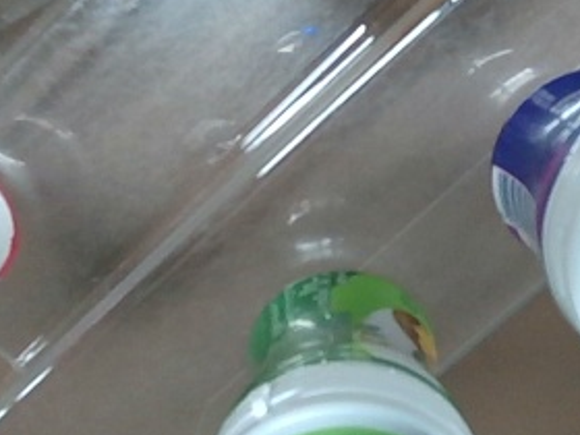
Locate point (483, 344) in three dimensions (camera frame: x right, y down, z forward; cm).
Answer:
(9.2, 6.1, 37.4)

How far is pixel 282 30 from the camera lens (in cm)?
34.5

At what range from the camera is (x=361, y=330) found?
0.593 feet

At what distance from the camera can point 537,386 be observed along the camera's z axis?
377 millimetres

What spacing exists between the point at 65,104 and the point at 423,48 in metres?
0.202

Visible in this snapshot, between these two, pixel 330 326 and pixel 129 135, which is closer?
pixel 330 326

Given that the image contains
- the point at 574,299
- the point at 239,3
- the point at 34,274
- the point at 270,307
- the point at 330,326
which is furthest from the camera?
the point at 34,274

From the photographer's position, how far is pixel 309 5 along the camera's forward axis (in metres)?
0.342

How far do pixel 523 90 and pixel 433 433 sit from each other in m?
0.107

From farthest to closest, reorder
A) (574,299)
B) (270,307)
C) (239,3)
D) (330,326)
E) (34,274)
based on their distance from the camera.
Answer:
1. (34,274)
2. (239,3)
3. (270,307)
4. (330,326)
5. (574,299)

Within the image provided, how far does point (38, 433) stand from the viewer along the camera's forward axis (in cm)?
24.0

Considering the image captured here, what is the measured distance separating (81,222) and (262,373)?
0.228 metres

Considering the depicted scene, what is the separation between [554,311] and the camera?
0.367 meters

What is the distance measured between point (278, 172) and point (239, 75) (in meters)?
0.143

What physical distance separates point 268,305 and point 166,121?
163mm

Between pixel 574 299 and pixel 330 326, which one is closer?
pixel 574 299

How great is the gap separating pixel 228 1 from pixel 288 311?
183 mm

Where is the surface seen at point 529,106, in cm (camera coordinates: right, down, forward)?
(6.0, -2.8, 19.8)

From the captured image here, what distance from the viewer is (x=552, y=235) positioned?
0.141m

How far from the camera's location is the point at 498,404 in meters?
0.380

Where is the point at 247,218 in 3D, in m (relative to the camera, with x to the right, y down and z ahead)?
(-0.011, 0.000, 0.222)

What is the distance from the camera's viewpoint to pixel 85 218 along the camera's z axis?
37.2 centimetres

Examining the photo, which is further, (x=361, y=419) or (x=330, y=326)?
(x=330, y=326)
